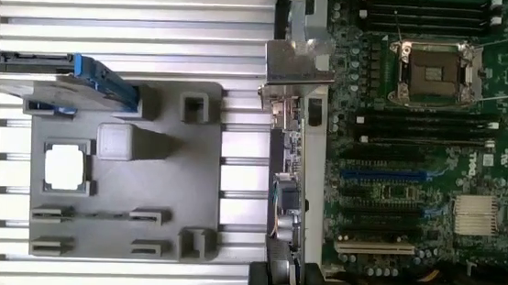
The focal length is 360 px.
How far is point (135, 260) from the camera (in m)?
0.422
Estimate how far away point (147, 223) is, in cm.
39.3
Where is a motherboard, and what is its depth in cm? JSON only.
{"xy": [437, 172], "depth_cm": 40.4}
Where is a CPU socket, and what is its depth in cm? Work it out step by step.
Position in the image: (437, 75)
Opposite edges: (398, 72), (477, 75)
Apparent span = √((477 − 398)² + (75 − 72)²) = 79 px
Real span ≈ 8.6 cm
Distance = focal length × real span ÷ apparent span = 360 × 8.6 ÷ 79 = 39.2 cm
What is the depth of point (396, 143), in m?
0.402
